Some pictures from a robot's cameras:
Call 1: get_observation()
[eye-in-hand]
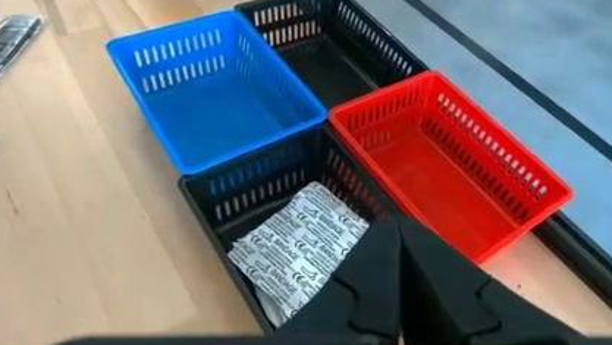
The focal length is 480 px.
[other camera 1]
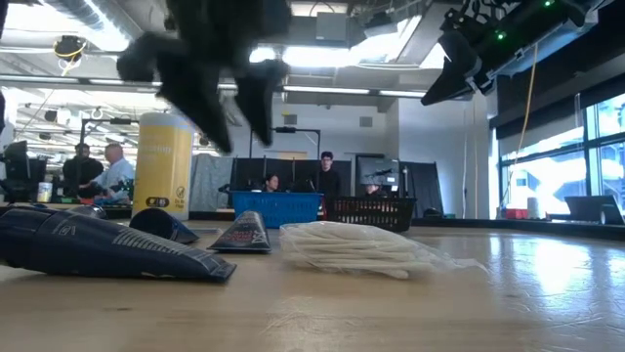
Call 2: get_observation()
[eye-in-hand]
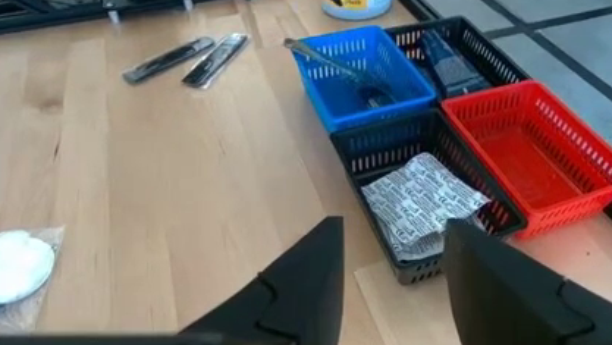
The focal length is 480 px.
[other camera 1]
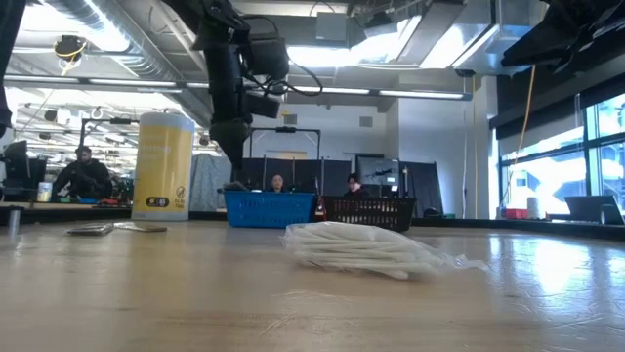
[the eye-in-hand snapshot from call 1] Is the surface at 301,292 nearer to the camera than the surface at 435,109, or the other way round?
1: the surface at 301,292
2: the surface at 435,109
1: the surface at 301,292
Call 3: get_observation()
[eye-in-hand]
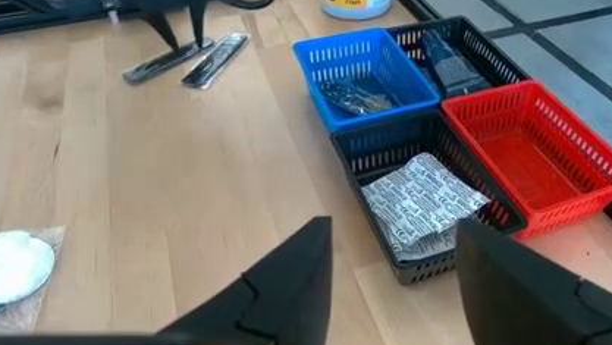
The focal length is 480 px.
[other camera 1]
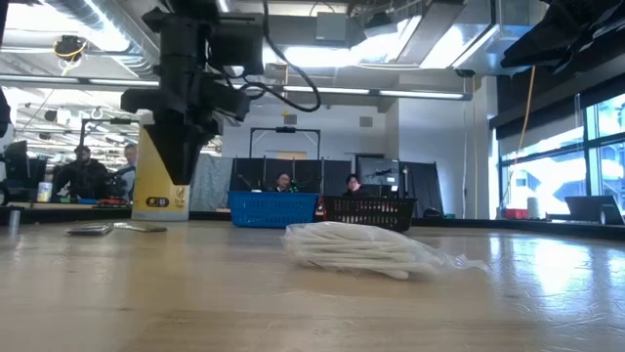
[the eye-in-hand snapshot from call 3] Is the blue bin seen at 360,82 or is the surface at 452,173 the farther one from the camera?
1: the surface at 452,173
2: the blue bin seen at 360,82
2: the blue bin seen at 360,82
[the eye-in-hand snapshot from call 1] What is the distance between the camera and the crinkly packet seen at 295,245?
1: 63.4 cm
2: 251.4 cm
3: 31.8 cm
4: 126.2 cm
3: 31.8 cm
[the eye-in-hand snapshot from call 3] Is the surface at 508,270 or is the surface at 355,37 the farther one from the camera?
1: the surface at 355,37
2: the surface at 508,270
1: the surface at 355,37
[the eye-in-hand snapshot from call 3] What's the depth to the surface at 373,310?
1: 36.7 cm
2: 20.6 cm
1: 36.7 cm
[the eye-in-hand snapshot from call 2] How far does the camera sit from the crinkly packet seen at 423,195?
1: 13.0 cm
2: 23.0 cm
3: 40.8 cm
3: 40.8 cm
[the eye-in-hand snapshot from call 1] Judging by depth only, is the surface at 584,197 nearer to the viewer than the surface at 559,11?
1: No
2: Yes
2: Yes
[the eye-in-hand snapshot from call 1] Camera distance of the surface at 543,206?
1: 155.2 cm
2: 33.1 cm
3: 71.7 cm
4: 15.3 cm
2: 33.1 cm
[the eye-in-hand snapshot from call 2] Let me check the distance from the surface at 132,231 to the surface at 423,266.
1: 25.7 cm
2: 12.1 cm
1: 25.7 cm
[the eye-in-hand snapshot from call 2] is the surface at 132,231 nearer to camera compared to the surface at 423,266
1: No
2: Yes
1: No
